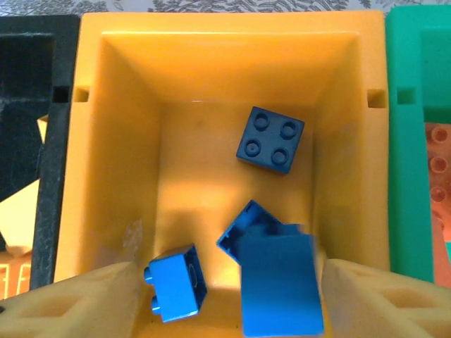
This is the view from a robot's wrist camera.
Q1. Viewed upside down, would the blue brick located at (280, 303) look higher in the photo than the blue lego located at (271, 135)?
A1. yes

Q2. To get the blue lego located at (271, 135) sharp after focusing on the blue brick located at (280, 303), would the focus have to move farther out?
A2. yes

